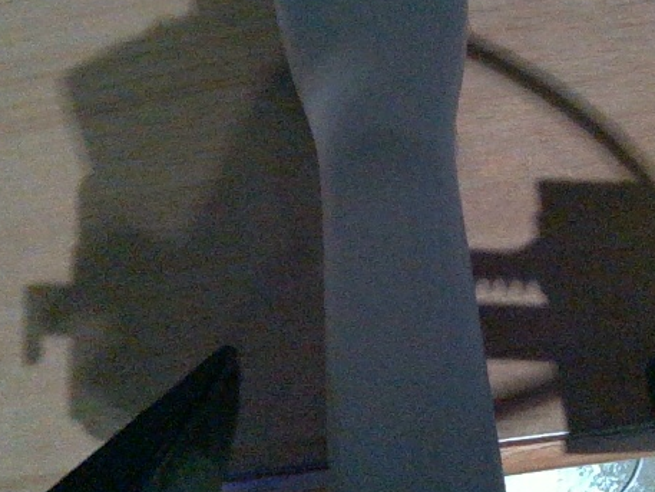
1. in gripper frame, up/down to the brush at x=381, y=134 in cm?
up 3.7 centimetres
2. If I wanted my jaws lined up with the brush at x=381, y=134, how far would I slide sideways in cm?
left 1.0 centimetres
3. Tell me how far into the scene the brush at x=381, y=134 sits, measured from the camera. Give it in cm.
9.5 centimetres
